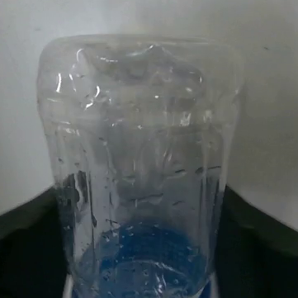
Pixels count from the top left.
**Question:** Tell me the distance from the camera to the bottle at (141, 126).
A: 0.073 m
B: 0.132 m
**Answer:** B

**Question:** Is the closest approach of the TCP's axis to the bottle at (141, 126) within 0.015 m?
A: Yes
B: No
**Answer:** B

